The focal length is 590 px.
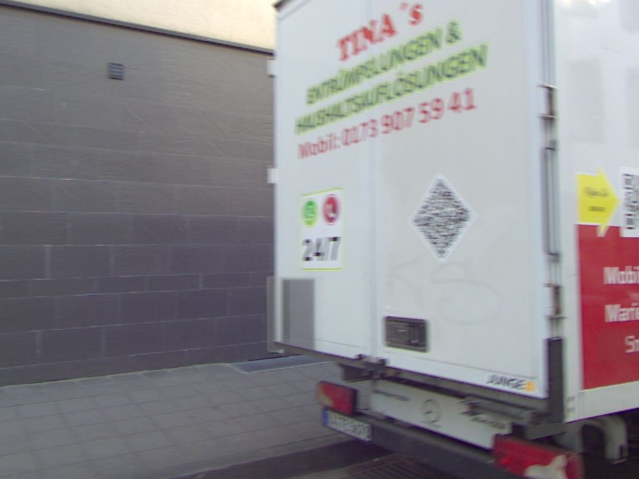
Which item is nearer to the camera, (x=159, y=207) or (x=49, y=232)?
(x=49, y=232)

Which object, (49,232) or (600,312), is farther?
(49,232)

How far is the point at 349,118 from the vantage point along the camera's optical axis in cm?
333

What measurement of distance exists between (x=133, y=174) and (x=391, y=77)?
3.37 metres

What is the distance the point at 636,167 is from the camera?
2.73m

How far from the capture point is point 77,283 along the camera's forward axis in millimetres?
5353

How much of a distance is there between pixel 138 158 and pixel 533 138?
4191mm

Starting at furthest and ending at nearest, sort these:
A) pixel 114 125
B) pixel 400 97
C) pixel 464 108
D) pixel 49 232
pixel 114 125
pixel 49 232
pixel 400 97
pixel 464 108

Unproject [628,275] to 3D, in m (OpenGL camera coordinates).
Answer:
(1.32, -0.14, -2.67)

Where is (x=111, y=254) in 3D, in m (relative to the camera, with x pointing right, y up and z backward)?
(-2.02, -0.14, -5.52)

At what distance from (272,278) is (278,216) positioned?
405mm

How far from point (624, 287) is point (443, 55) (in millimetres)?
1249

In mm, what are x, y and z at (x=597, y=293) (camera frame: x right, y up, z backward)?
(1122, -209, -2515)

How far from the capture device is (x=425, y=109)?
113 inches

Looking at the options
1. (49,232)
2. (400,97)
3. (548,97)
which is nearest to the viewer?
(548,97)

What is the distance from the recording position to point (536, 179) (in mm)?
2399

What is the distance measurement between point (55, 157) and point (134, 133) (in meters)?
0.79

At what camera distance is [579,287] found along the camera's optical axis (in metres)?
2.45

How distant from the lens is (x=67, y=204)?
5228 millimetres

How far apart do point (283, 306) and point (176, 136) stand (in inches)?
108

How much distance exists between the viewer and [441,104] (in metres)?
2.80

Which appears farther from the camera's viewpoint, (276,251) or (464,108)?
(276,251)

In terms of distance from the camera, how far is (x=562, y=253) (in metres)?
2.40
